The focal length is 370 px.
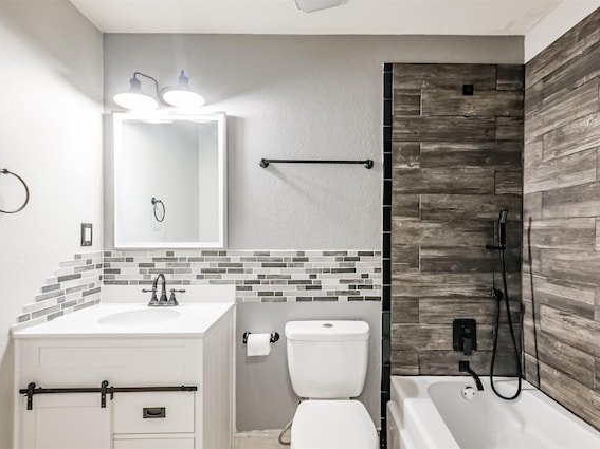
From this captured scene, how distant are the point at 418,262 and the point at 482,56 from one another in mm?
1230

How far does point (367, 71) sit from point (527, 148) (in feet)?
3.24

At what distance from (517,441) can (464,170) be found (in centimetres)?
142

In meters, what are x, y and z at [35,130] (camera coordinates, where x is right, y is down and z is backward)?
(-1.13, -0.40, -1.64)

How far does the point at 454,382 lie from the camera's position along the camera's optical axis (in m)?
2.01

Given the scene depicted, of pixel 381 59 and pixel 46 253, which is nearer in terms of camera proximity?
pixel 46 253

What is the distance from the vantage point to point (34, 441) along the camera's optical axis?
5.05 ft

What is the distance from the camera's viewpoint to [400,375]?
6.90 ft

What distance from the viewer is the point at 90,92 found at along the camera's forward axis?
6.71ft

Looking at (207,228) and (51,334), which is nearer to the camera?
(51,334)

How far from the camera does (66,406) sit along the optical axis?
5.06ft

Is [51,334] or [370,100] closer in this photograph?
[51,334]

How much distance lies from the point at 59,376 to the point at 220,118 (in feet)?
4.73

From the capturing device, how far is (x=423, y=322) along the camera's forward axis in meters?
2.10

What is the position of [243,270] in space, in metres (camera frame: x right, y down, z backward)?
(-0.32, 0.27, -2.15)

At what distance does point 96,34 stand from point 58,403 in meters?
1.87

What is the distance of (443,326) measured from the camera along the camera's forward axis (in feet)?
6.87

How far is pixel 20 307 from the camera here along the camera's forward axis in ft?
5.17

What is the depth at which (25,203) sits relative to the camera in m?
1.51

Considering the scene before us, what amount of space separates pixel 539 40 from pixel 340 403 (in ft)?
7.10

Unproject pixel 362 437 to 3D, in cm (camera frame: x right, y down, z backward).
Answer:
(27, 91, -158)
